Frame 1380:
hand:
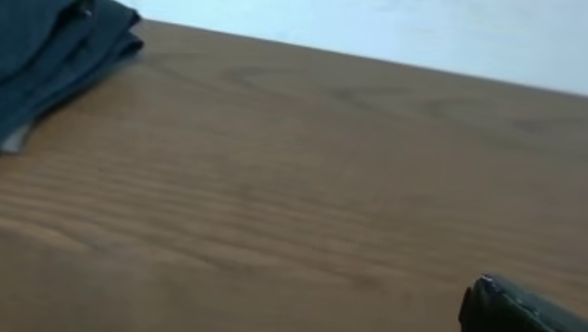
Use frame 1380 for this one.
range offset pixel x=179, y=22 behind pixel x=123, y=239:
26.4 centimetres
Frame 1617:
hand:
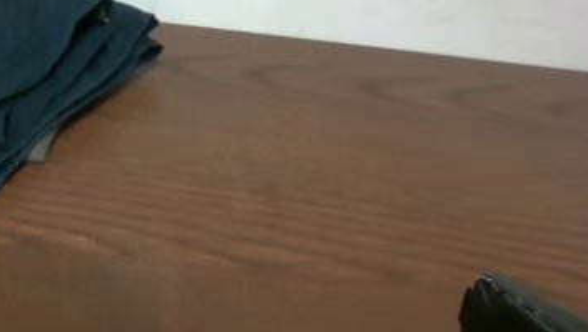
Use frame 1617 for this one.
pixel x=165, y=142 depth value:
41.0 centimetres
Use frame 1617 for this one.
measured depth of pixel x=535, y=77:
64.5 centimetres
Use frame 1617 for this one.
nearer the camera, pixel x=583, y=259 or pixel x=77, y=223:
pixel x=77, y=223
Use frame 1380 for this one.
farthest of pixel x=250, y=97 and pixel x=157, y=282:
pixel x=250, y=97
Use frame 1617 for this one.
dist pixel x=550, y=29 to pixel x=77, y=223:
55.9 centimetres
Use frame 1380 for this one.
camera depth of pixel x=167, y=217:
34.8 centimetres
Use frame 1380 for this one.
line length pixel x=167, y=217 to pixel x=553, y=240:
29.2 centimetres
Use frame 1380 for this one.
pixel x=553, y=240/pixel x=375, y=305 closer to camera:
pixel x=375, y=305
